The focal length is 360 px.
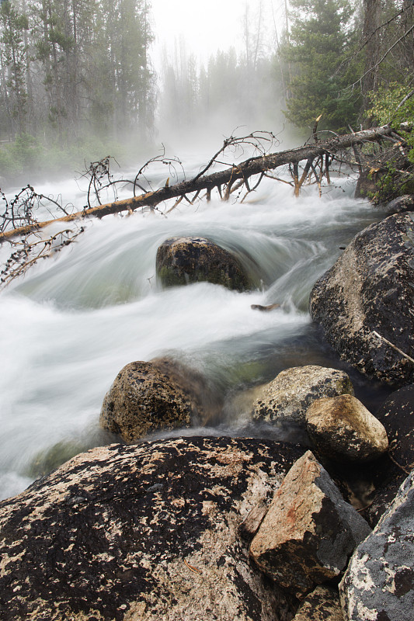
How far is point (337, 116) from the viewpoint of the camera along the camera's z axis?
15820mm

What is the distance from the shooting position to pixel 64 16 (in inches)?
1005

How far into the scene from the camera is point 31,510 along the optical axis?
68.0 inches

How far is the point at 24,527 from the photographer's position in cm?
161

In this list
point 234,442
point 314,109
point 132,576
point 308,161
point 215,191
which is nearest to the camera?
point 132,576

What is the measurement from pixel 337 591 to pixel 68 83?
32.7 meters

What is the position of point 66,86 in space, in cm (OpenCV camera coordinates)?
(-1025, -1635, 2606)

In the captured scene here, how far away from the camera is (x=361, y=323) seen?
140 inches

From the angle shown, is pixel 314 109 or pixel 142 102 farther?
pixel 142 102

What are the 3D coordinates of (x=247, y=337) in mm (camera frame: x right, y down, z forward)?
(504, 335, 4461)

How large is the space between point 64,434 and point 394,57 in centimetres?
1277

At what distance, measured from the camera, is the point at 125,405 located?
9.40ft

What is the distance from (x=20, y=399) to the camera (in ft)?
12.4

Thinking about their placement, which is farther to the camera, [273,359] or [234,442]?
[273,359]

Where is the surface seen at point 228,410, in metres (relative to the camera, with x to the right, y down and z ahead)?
(0.20, 0.92, 3.29)

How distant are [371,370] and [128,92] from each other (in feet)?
144

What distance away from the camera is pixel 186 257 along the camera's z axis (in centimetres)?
524

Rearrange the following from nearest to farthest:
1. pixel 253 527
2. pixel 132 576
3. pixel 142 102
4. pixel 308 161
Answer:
pixel 132 576, pixel 253 527, pixel 308 161, pixel 142 102

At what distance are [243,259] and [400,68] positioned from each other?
9162 millimetres

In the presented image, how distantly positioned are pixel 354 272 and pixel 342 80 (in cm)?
1610

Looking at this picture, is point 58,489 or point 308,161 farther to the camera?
point 308,161

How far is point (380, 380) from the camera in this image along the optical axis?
329 centimetres

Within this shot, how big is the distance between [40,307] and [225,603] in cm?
553
